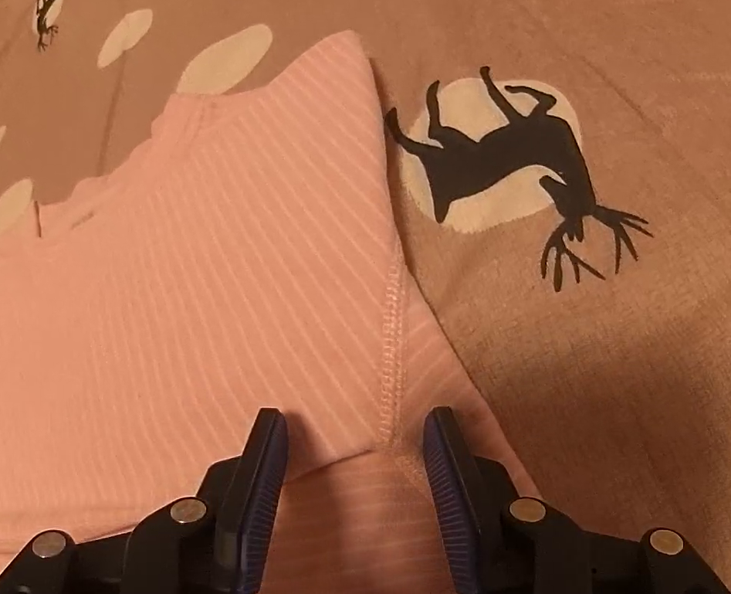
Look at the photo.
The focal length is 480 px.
| proximity winner the spot at (x=9, y=503) vs the spot at (x=614, y=468) | The spot at (x=614, y=468). |
| proximity winner the spot at (x=499, y=467) vs the spot at (x=519, y=174) | The spot at (x=499, y=467). |
| proximity winner the spot at (x=427, y=86) vs the spot at (x=634, y=219) | The spot at (x=634, y=219). |
| camera depth of the spot at (x=230, y=266) | 154mm. |
| the spot at (x=519, y=174) to the spot at (x=499, y=467) dist | 94mm. |
| the spot at (x=634, y=219)–the spot at (x=230, y=266) distance | 130mm. |
| the spot at (x=614, y=468) distance from the spot at (x=9, y=503) | 216mm. |
